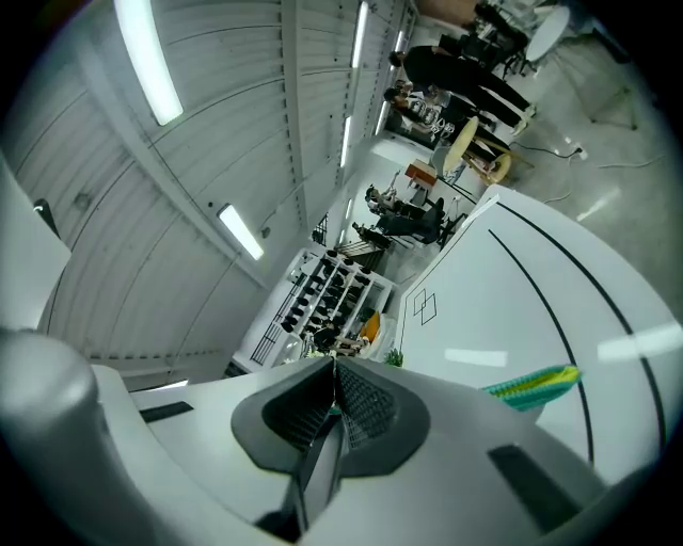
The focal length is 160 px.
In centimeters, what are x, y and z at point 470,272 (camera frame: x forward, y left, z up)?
(36.0, -35.7, 1.5)

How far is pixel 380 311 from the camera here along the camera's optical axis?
3.197 metres

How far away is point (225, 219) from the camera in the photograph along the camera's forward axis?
58.69 inches

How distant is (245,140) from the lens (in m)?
1.437

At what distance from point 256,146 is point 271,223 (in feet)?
4.867

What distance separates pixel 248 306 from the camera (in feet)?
11.608

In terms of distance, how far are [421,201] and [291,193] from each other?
12.427ft

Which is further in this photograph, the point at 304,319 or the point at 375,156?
the point at 375,156

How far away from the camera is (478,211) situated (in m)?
0.407

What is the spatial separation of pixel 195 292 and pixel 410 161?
595.5 cm

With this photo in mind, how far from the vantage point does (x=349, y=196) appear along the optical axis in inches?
179.65

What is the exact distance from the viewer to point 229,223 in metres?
1.576

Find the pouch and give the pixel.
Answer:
(535, 384)

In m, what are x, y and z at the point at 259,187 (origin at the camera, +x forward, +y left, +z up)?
(2.143, 1.184, 1.397)

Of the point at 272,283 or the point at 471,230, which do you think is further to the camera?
the point at 272,283

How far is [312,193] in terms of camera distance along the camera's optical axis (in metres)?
3.729

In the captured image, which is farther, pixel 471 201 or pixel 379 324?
pixel 379 324

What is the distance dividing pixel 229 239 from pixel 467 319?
8.910 ft
